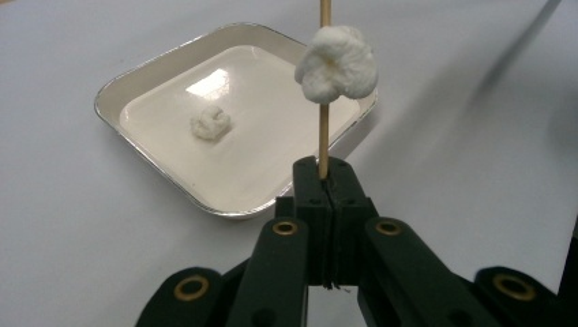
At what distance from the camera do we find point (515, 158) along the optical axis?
19.5cm

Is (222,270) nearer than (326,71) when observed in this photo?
No

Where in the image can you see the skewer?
(325, 131)

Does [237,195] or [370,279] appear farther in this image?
[237,195]

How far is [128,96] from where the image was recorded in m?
0.21

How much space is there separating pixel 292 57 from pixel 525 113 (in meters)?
0.19

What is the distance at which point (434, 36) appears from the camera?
0.961 feet

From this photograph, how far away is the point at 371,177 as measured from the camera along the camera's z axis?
182mm

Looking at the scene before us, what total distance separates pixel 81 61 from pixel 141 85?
0.257ft

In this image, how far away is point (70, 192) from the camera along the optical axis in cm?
16.8

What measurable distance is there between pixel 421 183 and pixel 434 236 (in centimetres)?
3.5

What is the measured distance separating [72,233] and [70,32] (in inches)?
8.69

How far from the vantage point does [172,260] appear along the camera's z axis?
0.480ft

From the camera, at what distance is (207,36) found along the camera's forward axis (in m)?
0.24

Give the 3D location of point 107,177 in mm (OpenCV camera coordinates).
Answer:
(-109, 8, 176)

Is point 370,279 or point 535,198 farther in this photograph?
point 535,198

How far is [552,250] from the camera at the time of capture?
0.16m

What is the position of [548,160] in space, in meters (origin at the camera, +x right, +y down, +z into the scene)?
(0.173, -0.002, 0.195)
